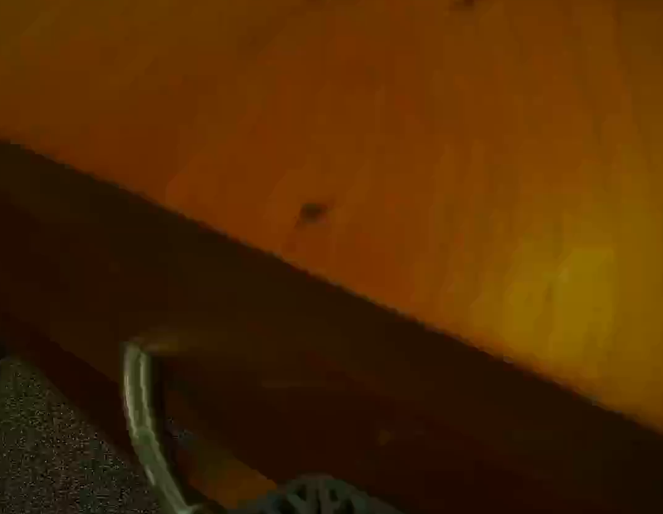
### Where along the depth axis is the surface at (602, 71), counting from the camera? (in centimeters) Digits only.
7.0

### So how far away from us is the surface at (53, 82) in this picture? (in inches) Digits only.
3.2

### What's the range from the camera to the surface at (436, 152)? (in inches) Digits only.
2.5

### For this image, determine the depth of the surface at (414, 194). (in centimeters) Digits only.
6.1

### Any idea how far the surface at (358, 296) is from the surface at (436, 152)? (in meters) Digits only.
0.019

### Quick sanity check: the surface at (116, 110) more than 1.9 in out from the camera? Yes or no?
Yes.

